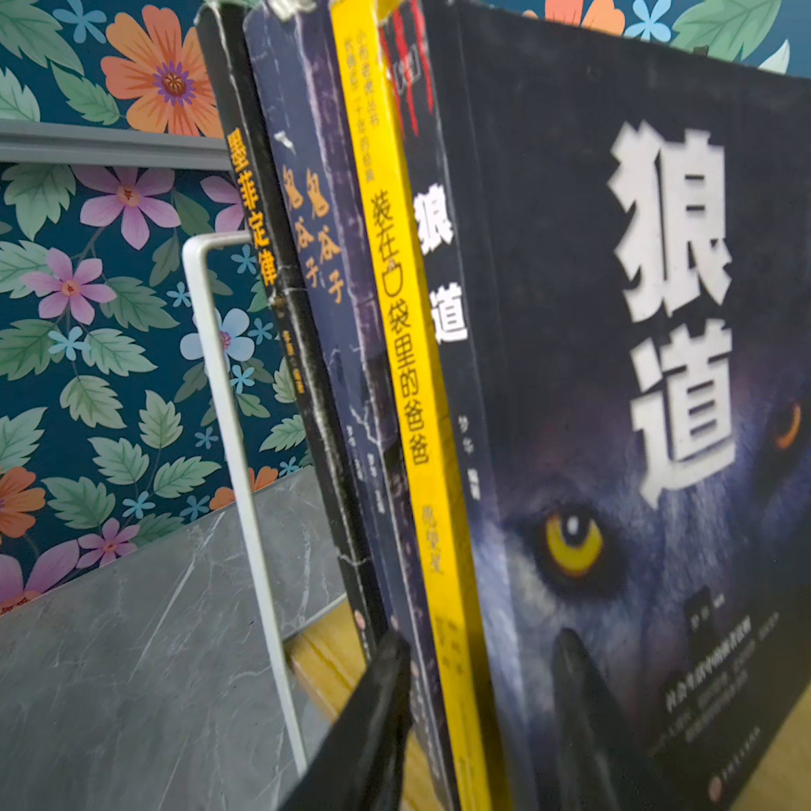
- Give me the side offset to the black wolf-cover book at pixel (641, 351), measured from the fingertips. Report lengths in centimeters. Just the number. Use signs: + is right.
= 4.5
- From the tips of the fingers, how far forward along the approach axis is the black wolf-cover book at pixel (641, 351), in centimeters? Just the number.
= 5.0
